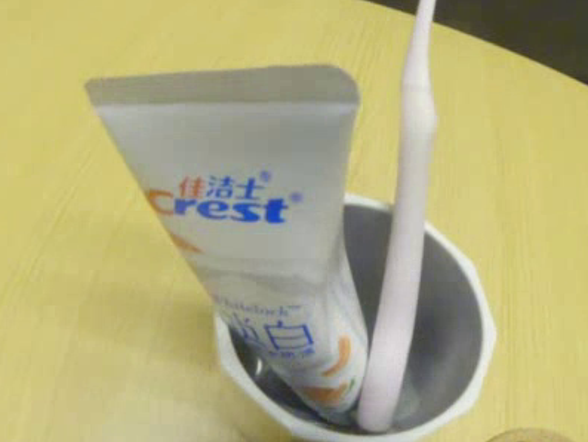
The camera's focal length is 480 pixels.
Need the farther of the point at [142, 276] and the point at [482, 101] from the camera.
point at [482, 101]
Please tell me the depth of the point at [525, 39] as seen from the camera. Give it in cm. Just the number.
42.6
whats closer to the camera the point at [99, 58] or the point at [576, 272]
point at [576, 272]
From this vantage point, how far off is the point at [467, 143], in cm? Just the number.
34.0
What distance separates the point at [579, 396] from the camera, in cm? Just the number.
23.5
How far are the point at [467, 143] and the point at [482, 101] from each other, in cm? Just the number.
6.9
